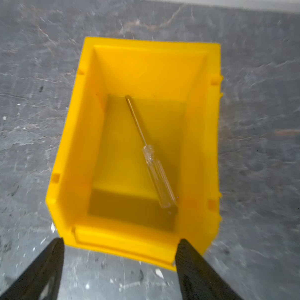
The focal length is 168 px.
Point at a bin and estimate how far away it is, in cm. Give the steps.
Position in the image: (200, 130)
Edge pixels: (58, 150), (217, 158)
Size in the image = sqrt((217 - 58)**2 + (158 - 150)**2) = 159 px
Real size ~ 11.9 cm
Depth = focal length * real size / size in the image = 168 * 11.9 / 159 = 12.6 cm
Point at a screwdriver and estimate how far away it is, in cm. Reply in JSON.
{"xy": [150, 153], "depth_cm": 20.1}
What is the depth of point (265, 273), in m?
0.166
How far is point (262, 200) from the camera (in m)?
0.181
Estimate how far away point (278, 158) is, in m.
0.189
